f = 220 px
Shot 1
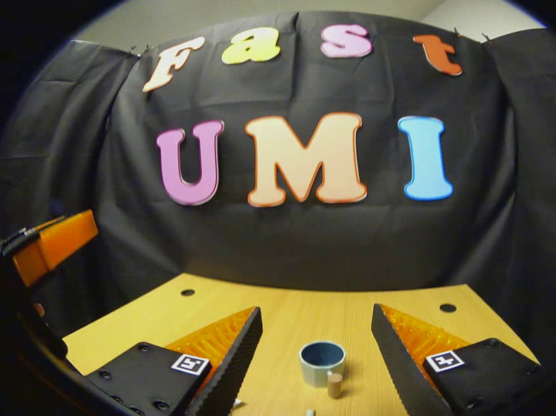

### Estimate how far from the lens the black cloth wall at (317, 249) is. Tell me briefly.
Approximately 27.1 inches.

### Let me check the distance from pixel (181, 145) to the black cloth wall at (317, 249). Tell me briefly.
About 24.8 inches, straight-line.

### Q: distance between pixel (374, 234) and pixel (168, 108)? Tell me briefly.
About 35.6 inches, straight-line.

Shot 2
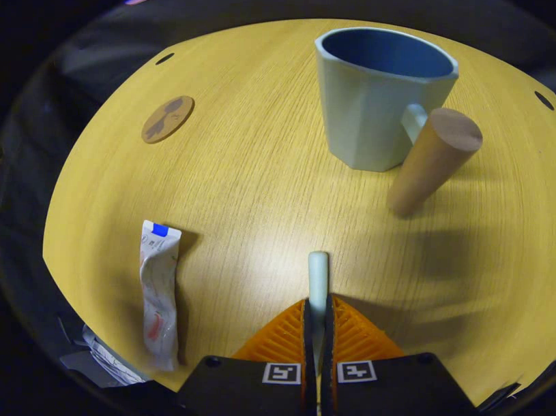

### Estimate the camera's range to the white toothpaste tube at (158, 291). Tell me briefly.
6.1 inches or so.

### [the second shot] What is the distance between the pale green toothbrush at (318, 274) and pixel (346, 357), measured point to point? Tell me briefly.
Roughly 2.9 inches in a straight line.

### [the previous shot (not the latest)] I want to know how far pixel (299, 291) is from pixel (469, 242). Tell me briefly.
Just about 25.7 inches.

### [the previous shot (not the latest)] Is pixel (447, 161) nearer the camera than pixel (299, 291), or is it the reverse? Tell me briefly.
Going with pixel (447, 161).

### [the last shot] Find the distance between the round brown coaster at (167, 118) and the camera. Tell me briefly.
The round brown coaster at (167, 118) sits about 9.6 inches away.

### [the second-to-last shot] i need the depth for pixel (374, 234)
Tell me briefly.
Roughly 24.8 inches from the viewpoint.

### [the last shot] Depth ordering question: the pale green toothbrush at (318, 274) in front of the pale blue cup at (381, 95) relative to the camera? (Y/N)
N

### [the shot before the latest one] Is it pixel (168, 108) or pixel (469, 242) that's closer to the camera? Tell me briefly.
Pixel (469, 242) is nearer the lens.

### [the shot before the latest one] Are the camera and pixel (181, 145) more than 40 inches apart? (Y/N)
N

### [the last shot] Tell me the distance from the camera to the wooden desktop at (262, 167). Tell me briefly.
About 7.2 inches from the camera.

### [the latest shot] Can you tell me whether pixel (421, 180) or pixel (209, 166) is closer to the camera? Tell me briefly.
Pixel (421, 180) is closer.

